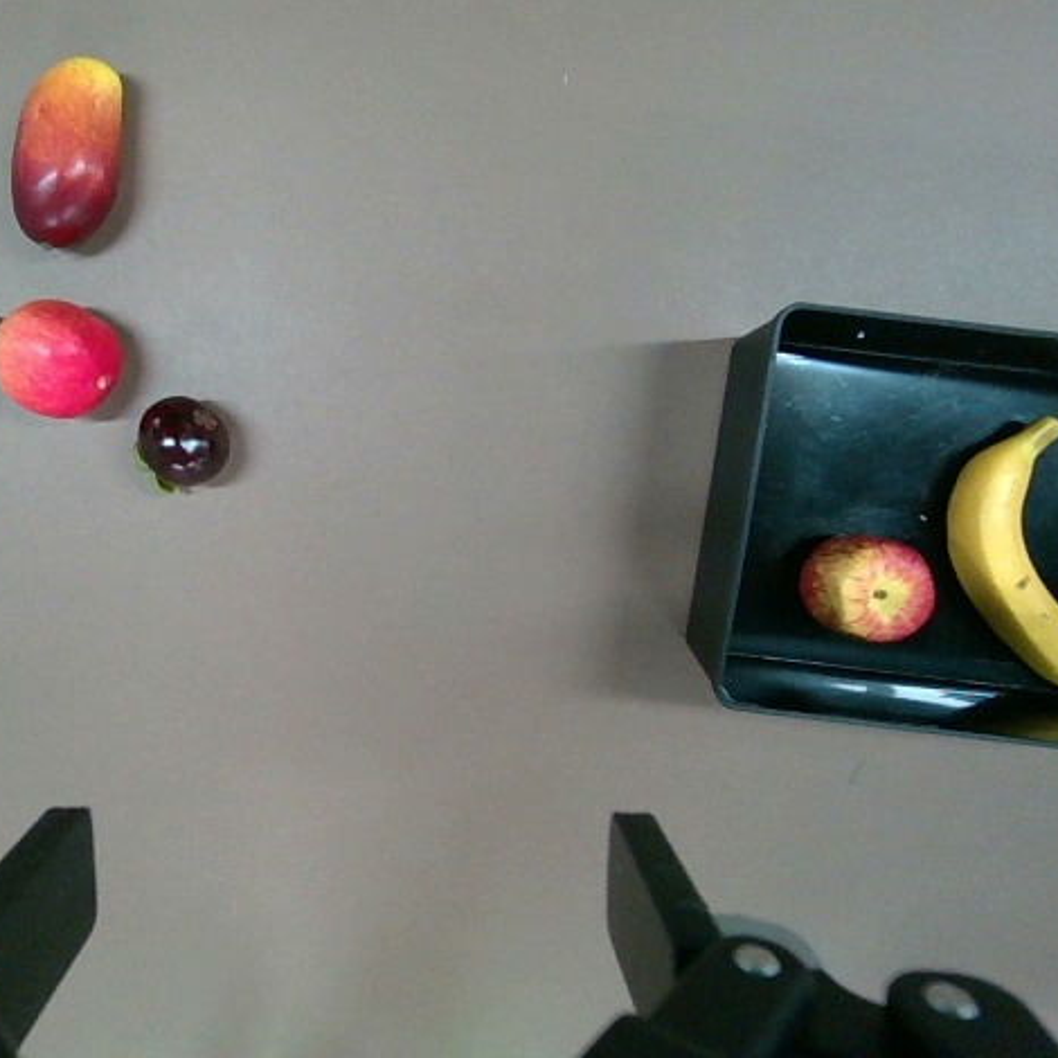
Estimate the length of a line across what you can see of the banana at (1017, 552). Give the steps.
True size ≈ 15.9 cm
Edges: (998, 443), (1039, 672)
Size in the image = √((1039 - 998)² + (672 - 443)²) = 233 px
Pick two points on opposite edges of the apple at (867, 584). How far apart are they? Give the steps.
True size ≈ 6.7 cm
Edges: (867, 534), (867, 640)
Size in the image = 640 - 534 = 106 px
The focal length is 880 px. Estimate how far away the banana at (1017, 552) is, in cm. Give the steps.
Depth = focal length × true size / size in the image = 880 × 15.9 / 233 = 60.1 cm
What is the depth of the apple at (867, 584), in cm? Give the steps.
Depth = focal length × true size / size in the image = 880 × 6.7 / 106 = 55.6 cm
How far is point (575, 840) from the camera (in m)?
0.65
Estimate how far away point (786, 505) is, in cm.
60.8
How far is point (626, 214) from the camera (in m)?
0.59
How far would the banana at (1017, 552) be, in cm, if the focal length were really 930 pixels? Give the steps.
Depth = focal length × true size / size in the image = 930 × 15.9 / 233 = 63.5 cm
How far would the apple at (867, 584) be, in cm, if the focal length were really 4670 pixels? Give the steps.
Depth = focal length × true size / size in the image = 4670 × 6.7 / 106 = 295.2 cm
